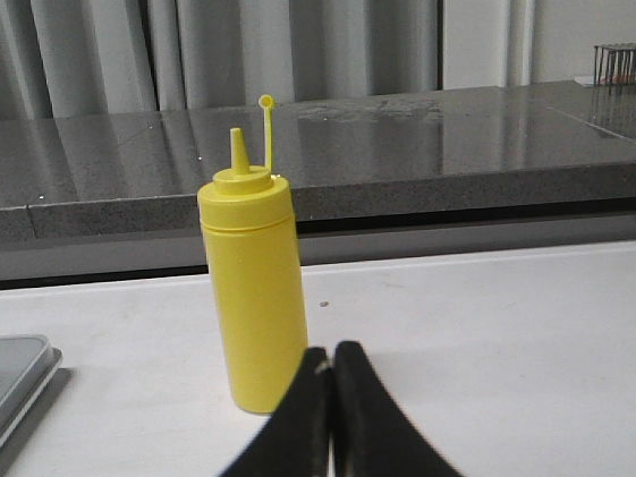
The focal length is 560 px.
does the surface at 567,427 sit further than 30 inches away from the lens Answer: no
Which is the more faraway one, the surface at 475,47 or the surface at 265,253? Answer: the surface at 475,47
farther from camera: the surface at 481,449 or the surface at 509,295? Answer: the surface at 509,295
Give an estimate of the distance between the surface at 481,449 and the surface at 265,253. Answer: approx. 7.3 inches
Is the distance from the camera to the surface at 3,88 greater than the distance to the surface at 559,384? Answer: yes
How far apart, point to point, are the surface at 559,384 and the surface at 475,47? Answer: approx. 33.2 inches
